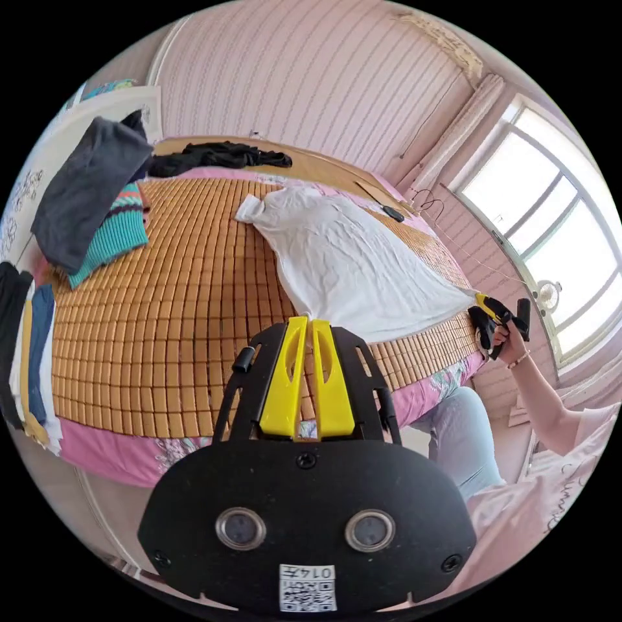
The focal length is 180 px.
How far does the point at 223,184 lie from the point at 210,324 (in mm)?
589

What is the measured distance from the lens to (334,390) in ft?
0.25

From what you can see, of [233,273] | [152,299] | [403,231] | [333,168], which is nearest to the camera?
[152,299]

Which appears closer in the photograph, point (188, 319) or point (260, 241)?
point (188, 319)

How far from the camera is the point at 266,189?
0.60m

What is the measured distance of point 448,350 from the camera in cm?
52.8

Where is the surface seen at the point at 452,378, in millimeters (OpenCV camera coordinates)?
(462, 199, 483)

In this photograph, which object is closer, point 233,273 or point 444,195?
point 233,273

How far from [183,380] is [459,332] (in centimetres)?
89.7

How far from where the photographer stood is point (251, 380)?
0.252 ft

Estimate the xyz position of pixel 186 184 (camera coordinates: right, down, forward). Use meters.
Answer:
(-0.472, -0.498, 0.471)

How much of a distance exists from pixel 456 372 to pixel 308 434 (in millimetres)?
561

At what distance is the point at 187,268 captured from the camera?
0.33 m

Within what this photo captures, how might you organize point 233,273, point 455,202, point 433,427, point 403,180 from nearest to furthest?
1. point 233,273
2. point 433,427
3. point 455,202
4. point 403,180

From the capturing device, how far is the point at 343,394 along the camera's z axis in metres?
0.07

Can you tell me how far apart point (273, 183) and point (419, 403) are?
3.151 ft

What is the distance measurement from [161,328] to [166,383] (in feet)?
0.32

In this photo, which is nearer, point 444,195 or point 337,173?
point 337,173

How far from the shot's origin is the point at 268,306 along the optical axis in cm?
35.6

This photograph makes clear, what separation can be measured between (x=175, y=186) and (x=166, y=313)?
21.90 inches

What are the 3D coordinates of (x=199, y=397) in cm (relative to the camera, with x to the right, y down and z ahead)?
(-17.7, 12.3, 23.5)

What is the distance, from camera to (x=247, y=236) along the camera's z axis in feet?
1.41

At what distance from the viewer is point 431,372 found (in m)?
0.45
